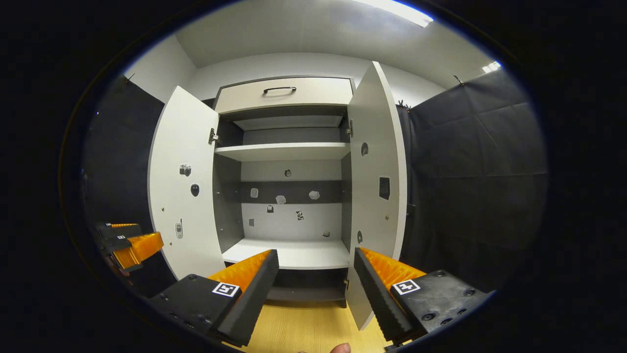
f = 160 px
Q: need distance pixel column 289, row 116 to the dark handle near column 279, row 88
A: ~5.0 inches
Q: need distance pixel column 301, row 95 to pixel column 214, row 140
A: ~11.9 inches
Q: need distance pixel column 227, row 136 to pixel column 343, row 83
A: ~17.8 inches
